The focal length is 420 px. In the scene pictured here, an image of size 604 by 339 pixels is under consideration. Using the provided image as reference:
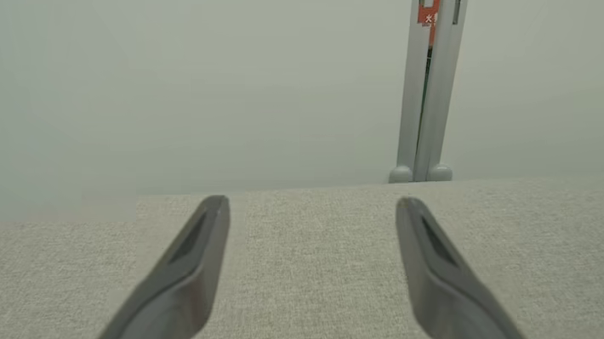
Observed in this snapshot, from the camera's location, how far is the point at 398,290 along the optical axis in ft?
0.83

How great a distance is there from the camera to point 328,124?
2.174 feet

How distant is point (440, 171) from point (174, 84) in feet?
1.48

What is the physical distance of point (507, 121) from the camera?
67.7 centimetres

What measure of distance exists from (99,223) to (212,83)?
0.33 metres

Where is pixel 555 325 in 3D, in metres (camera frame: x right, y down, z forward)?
(0.141, 0.087, 0.225)

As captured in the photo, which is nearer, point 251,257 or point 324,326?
point 324,326

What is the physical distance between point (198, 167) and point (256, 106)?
0.14 metres

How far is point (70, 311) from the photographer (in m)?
0.25

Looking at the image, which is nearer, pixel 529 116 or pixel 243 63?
pixel 243 63

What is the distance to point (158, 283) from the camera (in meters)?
0.07

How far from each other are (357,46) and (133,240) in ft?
1.42

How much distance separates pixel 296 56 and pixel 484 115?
316 mm

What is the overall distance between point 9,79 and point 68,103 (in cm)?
8.7

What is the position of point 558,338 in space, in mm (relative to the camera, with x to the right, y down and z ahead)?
(138, 91, 217)

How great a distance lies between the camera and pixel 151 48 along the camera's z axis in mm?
596

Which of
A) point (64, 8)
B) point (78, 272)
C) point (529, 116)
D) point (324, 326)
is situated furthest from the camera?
point (529, 116)

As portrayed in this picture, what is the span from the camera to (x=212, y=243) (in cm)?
8.8

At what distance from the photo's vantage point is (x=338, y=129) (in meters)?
0.67

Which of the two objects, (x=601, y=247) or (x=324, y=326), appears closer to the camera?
(x=324, y=326)

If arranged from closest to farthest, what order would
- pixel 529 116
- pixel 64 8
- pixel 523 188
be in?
pixel 523 188
pixel 64 8
pixel 529 116

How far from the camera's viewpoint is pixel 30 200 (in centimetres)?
69.7

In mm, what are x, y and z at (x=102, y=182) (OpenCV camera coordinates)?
(-333, 21, 688)
